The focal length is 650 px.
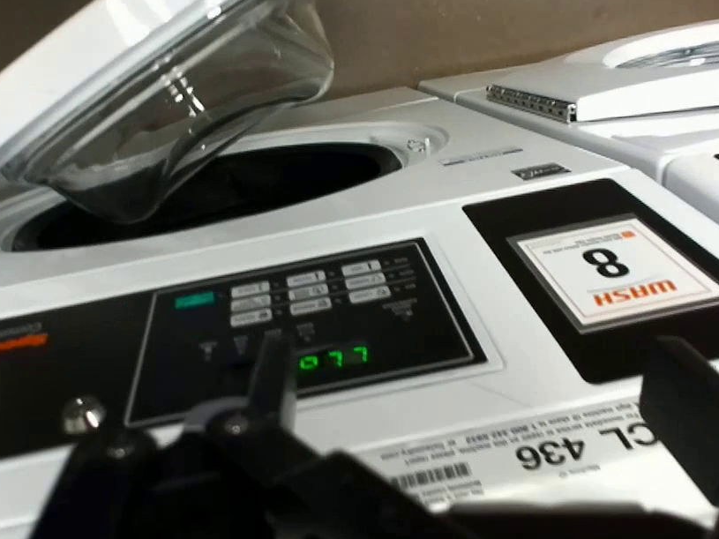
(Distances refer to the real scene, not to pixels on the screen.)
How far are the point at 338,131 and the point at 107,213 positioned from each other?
32.8 centimetres

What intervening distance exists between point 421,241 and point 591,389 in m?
0.165

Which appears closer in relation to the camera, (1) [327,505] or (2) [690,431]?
(1) [327,505]

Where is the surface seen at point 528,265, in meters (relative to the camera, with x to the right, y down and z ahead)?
(0.096, -0.002, 0.372)

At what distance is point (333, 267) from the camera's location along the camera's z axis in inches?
15.82

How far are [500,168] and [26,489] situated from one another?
15.81 inches

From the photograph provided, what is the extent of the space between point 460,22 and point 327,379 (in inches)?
41.34

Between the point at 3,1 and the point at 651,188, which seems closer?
the point at 651,188

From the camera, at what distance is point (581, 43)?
4.093 ft

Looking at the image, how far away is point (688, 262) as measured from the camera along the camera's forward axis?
1.155 feet

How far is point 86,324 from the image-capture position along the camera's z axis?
389 mm

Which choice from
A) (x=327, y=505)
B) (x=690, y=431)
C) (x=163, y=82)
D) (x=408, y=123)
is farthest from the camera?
(x=408, y=123)

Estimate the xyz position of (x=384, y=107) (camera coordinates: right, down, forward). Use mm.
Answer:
(37, -245, 987)

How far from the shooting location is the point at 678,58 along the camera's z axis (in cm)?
92.8

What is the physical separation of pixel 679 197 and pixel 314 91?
388 mm

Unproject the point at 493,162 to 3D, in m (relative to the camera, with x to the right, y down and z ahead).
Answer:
(0.112, -0.089, 0.547)

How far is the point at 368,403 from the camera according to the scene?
289mm

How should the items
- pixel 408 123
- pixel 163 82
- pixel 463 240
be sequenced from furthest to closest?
pixel 408 123 → pixel 163 82 → pixel 463 240

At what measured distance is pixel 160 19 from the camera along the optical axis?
470 mm

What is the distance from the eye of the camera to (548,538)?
0.297 ft

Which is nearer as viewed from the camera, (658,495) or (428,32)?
(658,495)

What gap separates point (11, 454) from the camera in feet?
0.961

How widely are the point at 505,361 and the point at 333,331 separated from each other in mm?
92
